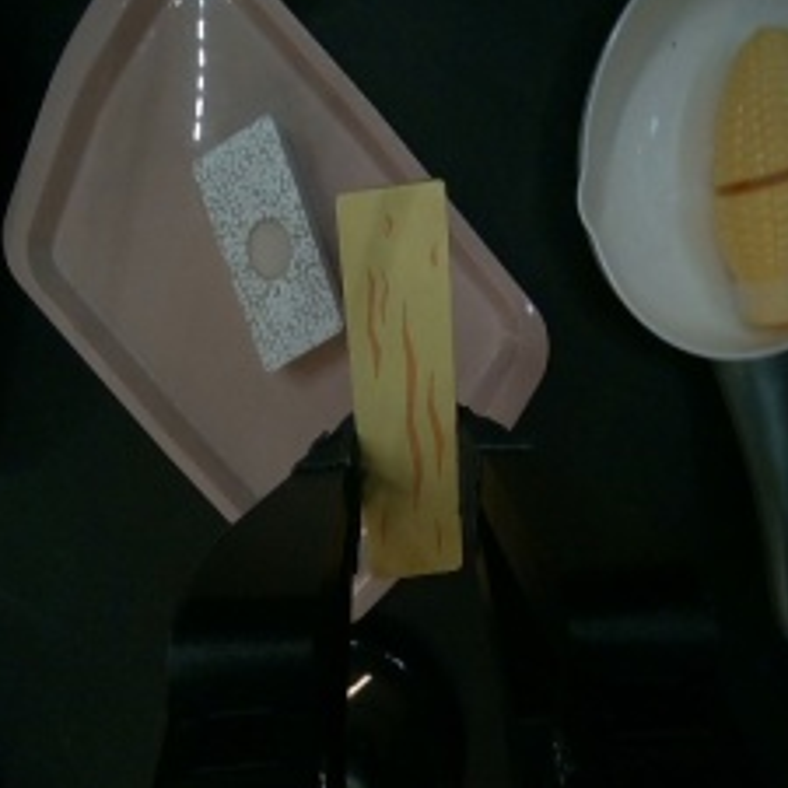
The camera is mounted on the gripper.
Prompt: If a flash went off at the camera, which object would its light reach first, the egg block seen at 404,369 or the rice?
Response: the egg block

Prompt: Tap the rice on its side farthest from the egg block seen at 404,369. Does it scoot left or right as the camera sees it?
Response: right

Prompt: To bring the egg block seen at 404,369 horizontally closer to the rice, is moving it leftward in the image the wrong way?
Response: no

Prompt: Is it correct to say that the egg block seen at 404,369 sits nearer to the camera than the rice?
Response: yes

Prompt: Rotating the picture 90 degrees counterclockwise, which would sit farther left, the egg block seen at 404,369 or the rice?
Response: the rice

